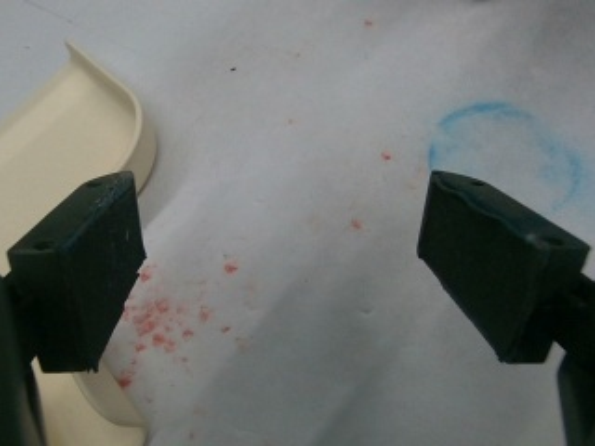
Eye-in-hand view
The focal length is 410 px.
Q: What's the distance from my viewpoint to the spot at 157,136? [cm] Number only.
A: 17.5
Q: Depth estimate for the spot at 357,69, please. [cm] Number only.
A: 17.2
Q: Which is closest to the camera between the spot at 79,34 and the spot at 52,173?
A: spot at 52,173
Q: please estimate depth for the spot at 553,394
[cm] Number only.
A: 11.1
